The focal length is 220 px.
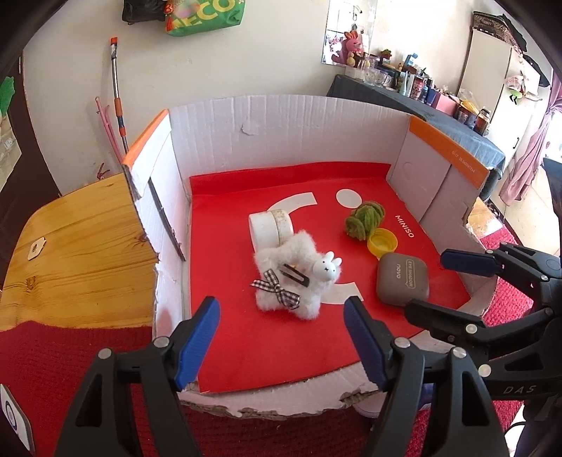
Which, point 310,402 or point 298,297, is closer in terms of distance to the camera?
point 310,402

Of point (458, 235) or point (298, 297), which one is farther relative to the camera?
point (458, 235)

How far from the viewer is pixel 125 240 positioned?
0.195 meters

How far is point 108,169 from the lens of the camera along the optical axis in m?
0.935

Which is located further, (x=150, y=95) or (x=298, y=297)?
(x=150, y=95)

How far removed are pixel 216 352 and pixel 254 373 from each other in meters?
0.030

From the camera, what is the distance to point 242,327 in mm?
146

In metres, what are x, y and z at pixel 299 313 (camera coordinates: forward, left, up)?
(0.146, -0.013, -0.049)

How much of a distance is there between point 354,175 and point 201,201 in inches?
7.63

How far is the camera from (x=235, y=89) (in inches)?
34.88

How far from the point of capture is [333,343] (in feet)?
0.460

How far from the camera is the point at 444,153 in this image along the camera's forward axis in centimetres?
16.9

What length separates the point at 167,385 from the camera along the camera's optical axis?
50 millimetres

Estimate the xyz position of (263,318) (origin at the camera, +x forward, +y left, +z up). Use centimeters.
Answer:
(15.2, 1.3, -5.5)

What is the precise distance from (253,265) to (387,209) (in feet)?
0.578

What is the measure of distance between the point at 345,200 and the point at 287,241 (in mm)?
119

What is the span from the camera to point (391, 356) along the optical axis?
65mm
